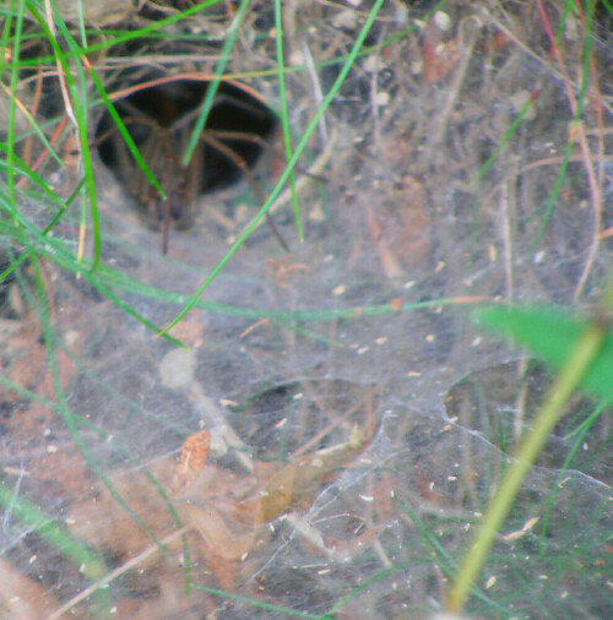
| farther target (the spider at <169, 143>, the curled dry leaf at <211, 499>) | the spider |
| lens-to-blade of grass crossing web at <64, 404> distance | 10.4 centimeters |
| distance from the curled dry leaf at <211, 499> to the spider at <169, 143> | 6.1 centimeters |
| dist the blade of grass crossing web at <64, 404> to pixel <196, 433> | 1.9 centimeters |
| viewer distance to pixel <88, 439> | 10.4 centimeters |
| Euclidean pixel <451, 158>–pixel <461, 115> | 0.7 centimeters |
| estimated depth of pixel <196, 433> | 10.7 centimeters |
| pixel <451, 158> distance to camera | 11.3 centimeters |
